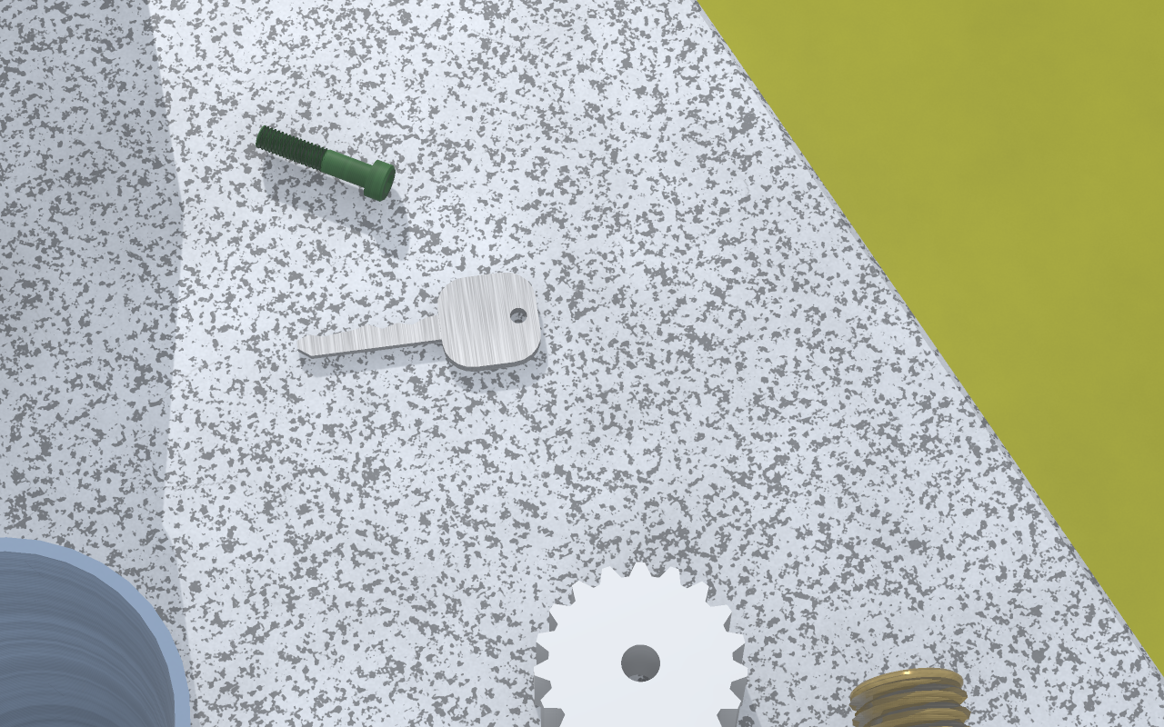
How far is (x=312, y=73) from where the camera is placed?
2.679ft

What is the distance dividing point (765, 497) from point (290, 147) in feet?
0.466

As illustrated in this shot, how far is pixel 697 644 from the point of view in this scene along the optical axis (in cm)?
73.7

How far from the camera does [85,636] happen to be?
698 mm

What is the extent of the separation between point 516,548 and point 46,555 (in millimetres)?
134

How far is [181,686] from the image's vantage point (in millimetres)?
661

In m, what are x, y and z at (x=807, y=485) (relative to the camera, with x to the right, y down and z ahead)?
(0.052, 0.028, 0.775)

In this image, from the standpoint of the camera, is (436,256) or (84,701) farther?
(436,256)

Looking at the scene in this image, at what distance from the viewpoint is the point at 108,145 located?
2.653ft

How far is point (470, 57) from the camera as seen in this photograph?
819 millimetres

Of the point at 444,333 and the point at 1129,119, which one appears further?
the point at 1129,119

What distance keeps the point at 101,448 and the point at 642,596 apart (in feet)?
0.440

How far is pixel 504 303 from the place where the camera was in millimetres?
790

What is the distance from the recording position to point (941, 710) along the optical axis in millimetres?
717

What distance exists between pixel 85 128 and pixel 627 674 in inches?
7.49

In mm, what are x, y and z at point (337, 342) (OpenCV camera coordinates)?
(-57, -5, 786)
